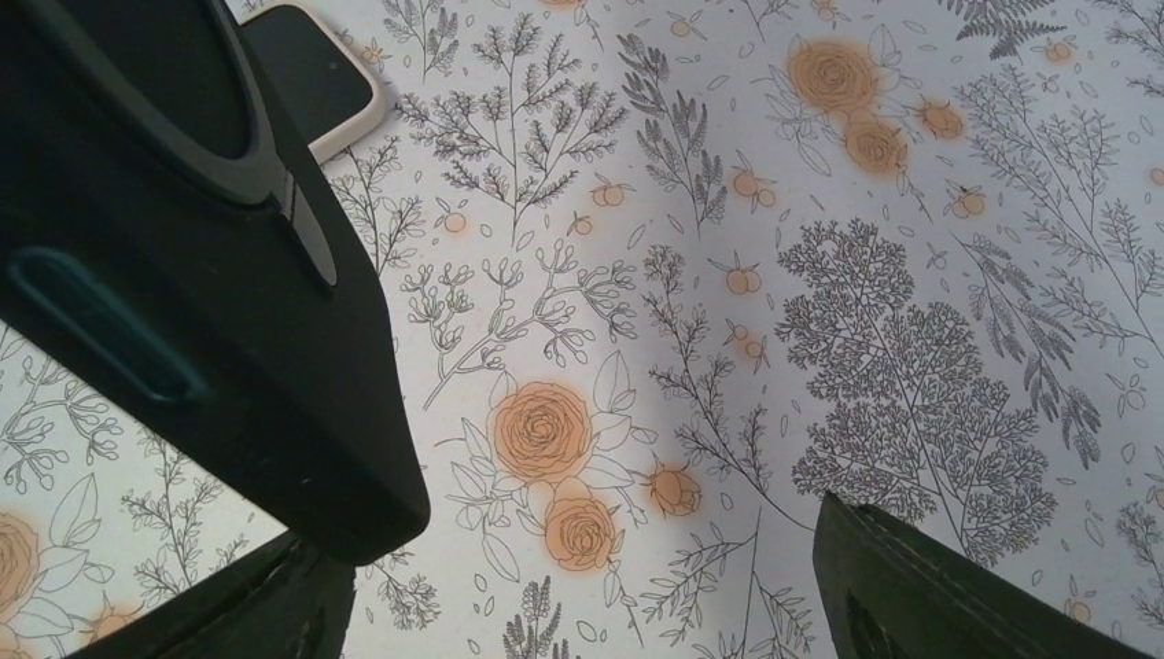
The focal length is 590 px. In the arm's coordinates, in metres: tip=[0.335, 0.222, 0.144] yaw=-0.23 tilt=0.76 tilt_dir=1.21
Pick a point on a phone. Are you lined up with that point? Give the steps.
Phone: at (328, 89)
Where the gripper would land if lowered straight down: (558, 532)
Offset right in the image ≈ -0.102 m
Offset up in the image ≈ 0.182 m
Image right, in the arm's axes = (cos(yaw), sin(yaw)) = (cos(-0.23), sin(-0.23)) = (0.974, -0.228)
Image up, in the arm's axes = (-sin(yaw), cos(yaw)) = (0.228, 0.974)
Move = offset right * image right + offset up * image up = -0.102 * (0.974, -0.228) + 0.182 * (0.228, 0.974) = (-0.058, 0.201) m
Goal = tip + move = (0.335, 0.222) + (-0.058, 0.201) = (0.277, 0.423) m
Distance to move = sqrt((-0.058)^2 + 0.201^2) = 0.209 m
Lined up (within 0.02 m)? 0.209 >= 0.02, so no
